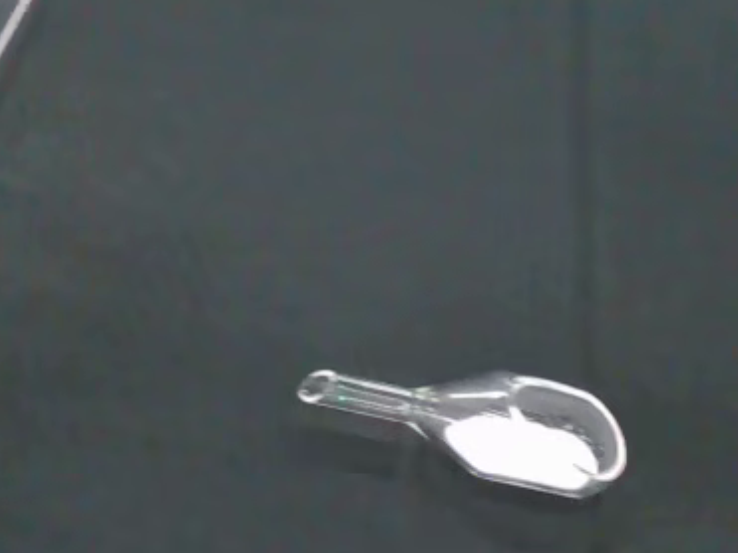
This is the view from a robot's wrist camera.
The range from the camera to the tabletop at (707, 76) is five hundred fifty-seven millimetres.
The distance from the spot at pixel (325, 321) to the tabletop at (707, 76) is two hundred forty-three millimetres.
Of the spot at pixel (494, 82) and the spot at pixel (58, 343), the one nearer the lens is the spot at pixel (58, 343).
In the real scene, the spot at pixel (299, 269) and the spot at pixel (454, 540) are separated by one hundred twelve millimetres, point to point.
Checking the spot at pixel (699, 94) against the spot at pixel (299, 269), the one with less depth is the spot at pixel (299, 269).
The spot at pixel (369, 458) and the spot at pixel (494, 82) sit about two hundred one millimetres from each other.
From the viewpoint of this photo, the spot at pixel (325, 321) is four hundred sixteen millimetres away.
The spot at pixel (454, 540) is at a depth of three hundred seventy-four millimetres.
